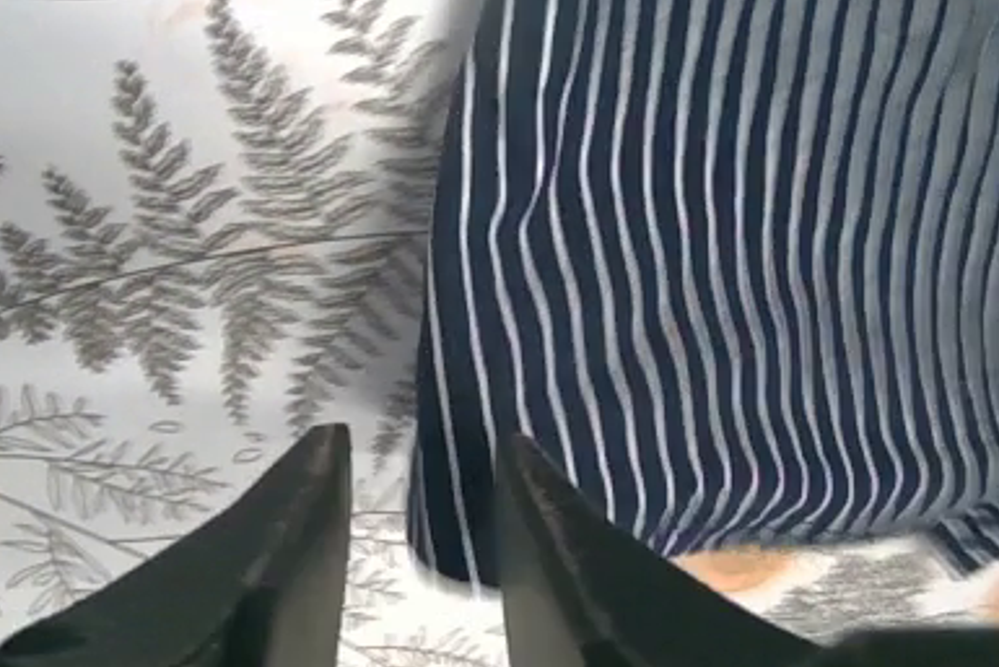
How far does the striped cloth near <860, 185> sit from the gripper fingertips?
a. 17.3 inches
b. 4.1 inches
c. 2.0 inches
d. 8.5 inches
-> b. 4.1 inches
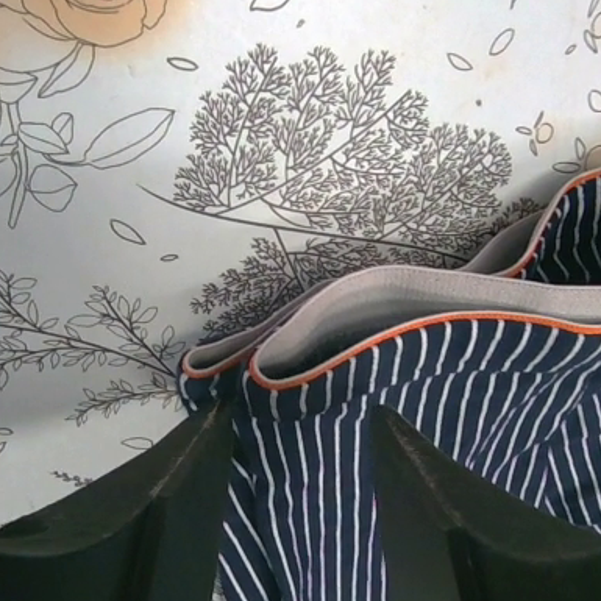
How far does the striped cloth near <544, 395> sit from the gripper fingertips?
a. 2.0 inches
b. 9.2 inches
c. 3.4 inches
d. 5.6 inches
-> c. 3.4 inches
